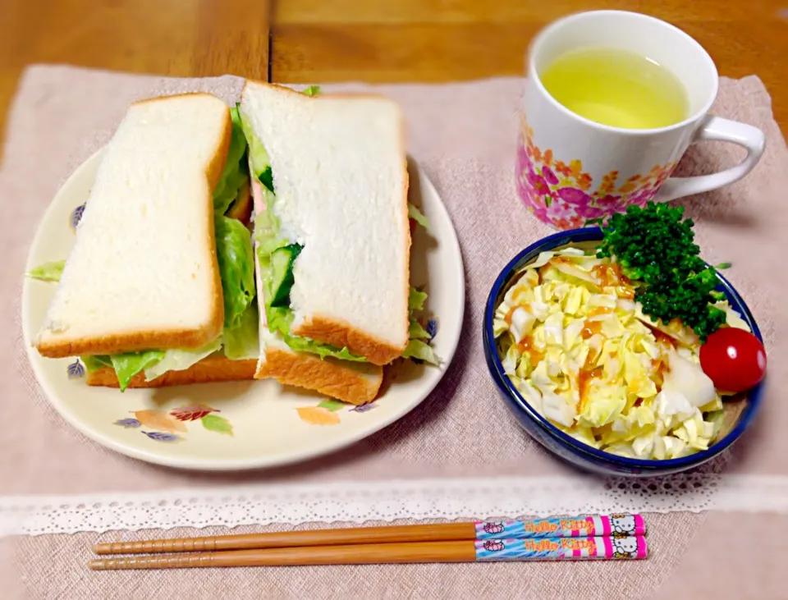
Query: Tell me the width of the white ceramic plate near (239, 404) in the real world. Answer in inches. No need to be exact. Spell it out.
Result: seven inches
Query: Judging by the image, how wide do you think the blue rimmed bowl near (566, 441) is (inches)? No need to be exact. Spell it out.
Result: four inches
Query: Real size comparison: the wooden chopstick near (391, 552) versus the sandwich near (330, 239). Which is bigger?
Result: the wooden chopstick
Query: The sandwich near (330, 239) — how wide is it in reality (inches)? No need to be exact. Spell it out.
Result: three inches
Query: What's the grasp width for the white mug near (607, 153) (inches)? No need to be exact. Spell it out.
Result: four inches
Query: Estimate the true distance between the white mug near (607, 153) and the blue rimmed bowl near (566, 441). Answer in inches. No need to be exact. Spell it out.
Result: five inches
Query: If I'm looking through this camera, how far away is the wooden chopstick near (391, 552) (inches)? No need to be exact. Spell it out.
Result: fifteen inches
